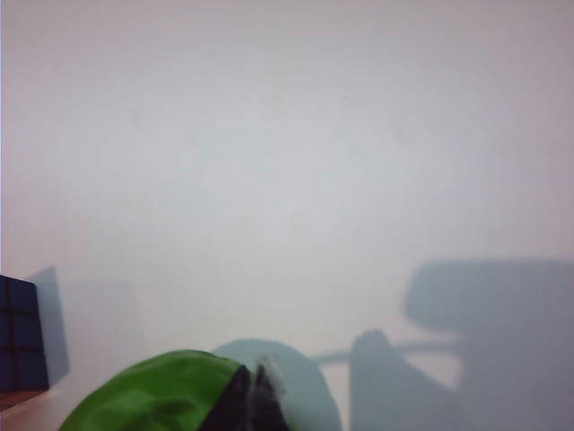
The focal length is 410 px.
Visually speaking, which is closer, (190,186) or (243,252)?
(243,252)

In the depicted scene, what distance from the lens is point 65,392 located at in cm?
19.7

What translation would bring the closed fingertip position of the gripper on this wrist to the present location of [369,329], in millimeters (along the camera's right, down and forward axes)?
(42, 13, 80)

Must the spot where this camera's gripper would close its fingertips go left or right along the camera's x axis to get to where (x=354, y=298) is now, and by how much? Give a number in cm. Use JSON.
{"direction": "right", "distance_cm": 3.7}

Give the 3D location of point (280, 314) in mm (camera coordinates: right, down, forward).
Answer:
(-5, 46, 187)

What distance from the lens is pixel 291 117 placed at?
22.2 cm

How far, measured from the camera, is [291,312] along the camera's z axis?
18.6cm

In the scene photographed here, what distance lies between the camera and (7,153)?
0.26 meters

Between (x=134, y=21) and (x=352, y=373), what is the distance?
25.7 centimetres

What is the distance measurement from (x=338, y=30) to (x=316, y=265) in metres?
0.14

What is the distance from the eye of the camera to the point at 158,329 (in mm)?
197

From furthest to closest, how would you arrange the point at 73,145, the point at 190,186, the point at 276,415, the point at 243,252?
the point at 73,145
the point at 190,186
the point at 243,252
the point at 276,415

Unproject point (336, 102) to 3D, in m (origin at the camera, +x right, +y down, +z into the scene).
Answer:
(0.024, -0.059, 0.218)

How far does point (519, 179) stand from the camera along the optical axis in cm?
18.3

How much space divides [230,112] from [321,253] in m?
0.10

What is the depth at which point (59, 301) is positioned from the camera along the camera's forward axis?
0.705ft

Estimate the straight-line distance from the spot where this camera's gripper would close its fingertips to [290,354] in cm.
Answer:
8.8

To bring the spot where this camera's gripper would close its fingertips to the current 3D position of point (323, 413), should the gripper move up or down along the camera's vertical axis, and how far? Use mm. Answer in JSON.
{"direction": "down", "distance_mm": 45}

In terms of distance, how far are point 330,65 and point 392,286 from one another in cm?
12.6

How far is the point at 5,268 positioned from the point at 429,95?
24.8 centimetres

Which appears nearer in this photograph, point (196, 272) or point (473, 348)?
point (473, 348)

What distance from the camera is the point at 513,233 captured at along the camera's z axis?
0.578 feet

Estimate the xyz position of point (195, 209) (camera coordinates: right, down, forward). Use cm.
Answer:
(-5.1, -0.2, 21.5)

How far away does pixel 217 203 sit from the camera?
21.4 cm

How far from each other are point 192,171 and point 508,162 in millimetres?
158

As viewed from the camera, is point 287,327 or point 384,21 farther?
point 384,21

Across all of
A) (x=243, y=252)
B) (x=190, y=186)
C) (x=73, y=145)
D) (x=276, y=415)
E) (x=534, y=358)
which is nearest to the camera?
(x=276, y=415)
